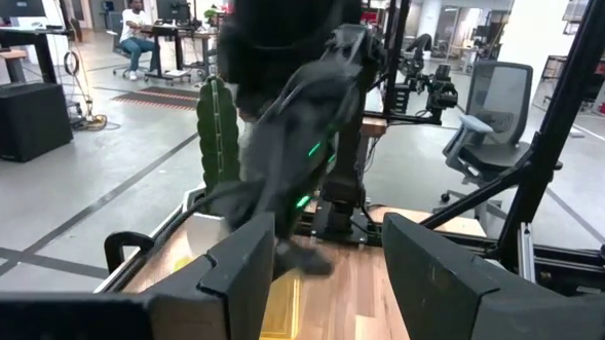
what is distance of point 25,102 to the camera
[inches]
About 110.5 inches.
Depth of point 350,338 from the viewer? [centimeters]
About 52.3 centimeters.
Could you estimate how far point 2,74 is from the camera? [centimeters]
About 324.1 centimeters.
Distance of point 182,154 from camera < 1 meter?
No.
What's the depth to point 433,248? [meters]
About 0.077 meters.
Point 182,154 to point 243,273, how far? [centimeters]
About 337.4 centimeters.
